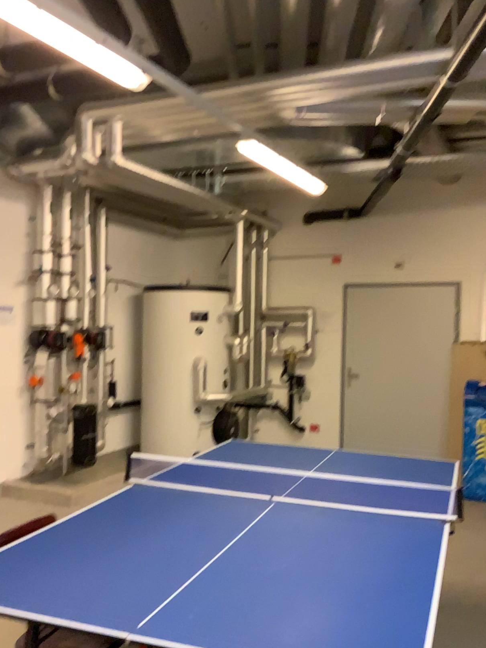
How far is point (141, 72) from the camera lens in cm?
322

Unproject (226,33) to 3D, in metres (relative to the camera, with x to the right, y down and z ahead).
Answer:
(-0.11, -1.96, 4.40)

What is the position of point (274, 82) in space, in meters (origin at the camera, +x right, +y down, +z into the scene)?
(0.19, -1.47, 3.96)

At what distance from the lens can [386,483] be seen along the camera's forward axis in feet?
9.30

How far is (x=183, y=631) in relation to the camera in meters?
1.70

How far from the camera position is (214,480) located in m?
3.07

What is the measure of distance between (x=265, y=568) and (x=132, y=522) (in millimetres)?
690

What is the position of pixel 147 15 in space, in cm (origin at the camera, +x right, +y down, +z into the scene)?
(-46, -148, 313)

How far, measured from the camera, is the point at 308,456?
121 inches

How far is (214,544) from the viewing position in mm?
2411

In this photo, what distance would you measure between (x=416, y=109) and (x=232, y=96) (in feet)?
3.92

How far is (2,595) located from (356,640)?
41.1 inches

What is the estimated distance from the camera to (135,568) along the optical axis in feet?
7.12

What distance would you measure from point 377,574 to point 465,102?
3.22 meters

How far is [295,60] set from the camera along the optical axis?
399 cm

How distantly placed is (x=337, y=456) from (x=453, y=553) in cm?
201

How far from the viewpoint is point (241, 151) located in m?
4.47

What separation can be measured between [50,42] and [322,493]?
2233mm
